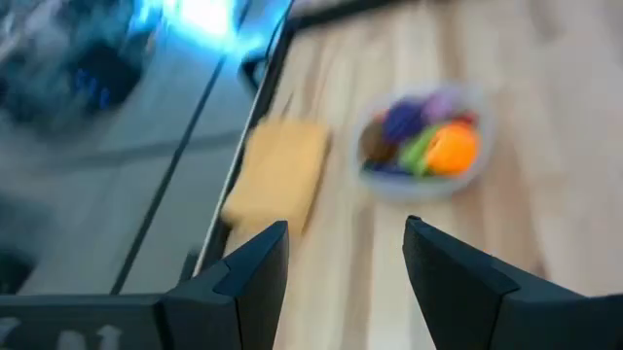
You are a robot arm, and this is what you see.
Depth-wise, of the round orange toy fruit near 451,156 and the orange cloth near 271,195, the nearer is the round orange toy fruit.
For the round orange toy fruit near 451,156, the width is 0.049 m.
